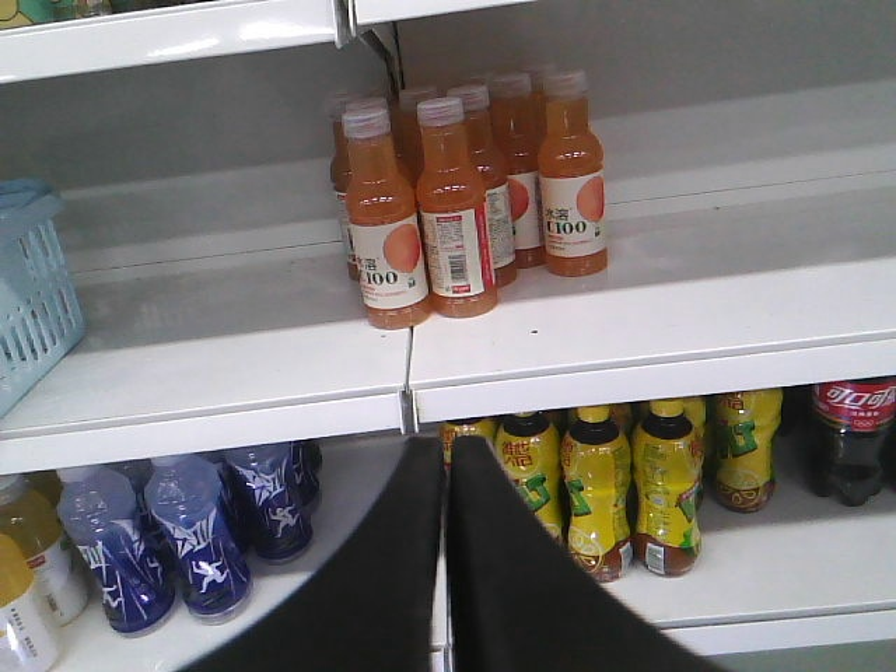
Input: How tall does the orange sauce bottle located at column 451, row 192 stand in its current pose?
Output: 190 mm
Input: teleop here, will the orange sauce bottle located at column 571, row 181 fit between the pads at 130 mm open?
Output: Yep
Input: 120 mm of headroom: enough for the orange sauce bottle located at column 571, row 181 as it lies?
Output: Nope
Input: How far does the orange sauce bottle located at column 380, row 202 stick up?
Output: 192 mm
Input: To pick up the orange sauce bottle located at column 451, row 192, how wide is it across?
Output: 58 mm
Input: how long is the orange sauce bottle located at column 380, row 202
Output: 199 mm
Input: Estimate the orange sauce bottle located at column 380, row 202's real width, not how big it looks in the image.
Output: 60 mm
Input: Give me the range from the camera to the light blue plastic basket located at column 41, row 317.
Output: 654 mm
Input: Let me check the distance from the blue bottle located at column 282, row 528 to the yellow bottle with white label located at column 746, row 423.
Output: 526 mm
